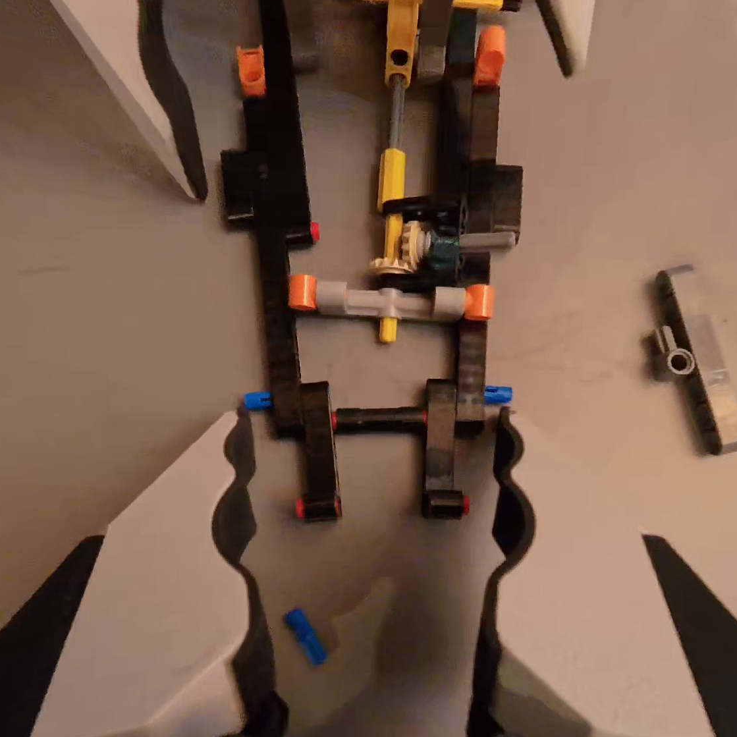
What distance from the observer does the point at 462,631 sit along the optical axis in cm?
13.6

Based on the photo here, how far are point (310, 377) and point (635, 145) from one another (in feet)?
0.402

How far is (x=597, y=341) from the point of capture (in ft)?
0.524

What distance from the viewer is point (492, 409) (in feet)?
0.505

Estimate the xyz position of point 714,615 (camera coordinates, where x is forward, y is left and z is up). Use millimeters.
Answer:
(70, -50, -35)

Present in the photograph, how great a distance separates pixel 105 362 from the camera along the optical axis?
0.523 ft

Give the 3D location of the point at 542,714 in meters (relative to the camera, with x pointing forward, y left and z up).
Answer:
(0.060, -0.022, -0.044)

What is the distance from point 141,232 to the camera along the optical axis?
17.1 centimetres

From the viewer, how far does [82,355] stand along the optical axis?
16.0cm

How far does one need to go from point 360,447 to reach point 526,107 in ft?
0.385

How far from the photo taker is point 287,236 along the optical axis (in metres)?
0.162

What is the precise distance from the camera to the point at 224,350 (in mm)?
160

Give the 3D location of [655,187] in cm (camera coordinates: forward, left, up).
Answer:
(17.3, -8.7, 5.2)

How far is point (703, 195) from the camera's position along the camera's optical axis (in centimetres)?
17.2
